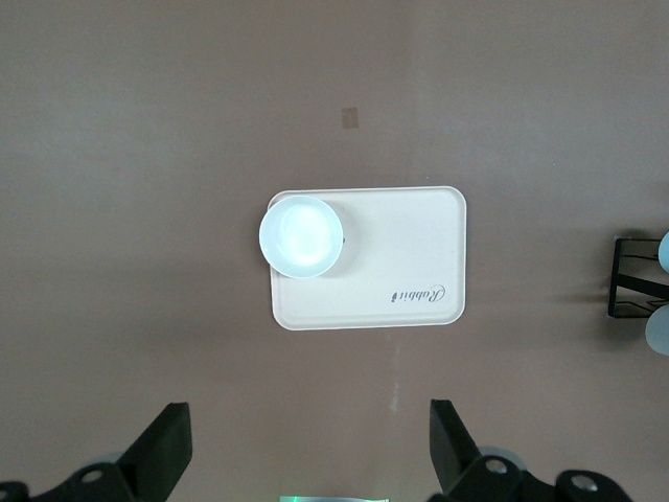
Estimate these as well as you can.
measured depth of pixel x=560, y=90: 0.608 m
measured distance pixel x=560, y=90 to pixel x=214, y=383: 0.711 m
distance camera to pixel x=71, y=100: 0.595 m
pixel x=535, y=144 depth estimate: 0.619 m
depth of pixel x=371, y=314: 0.651 m
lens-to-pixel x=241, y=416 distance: 0.673 m
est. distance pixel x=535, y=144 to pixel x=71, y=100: 0.702 m
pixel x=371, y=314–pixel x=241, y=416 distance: 0.277 m
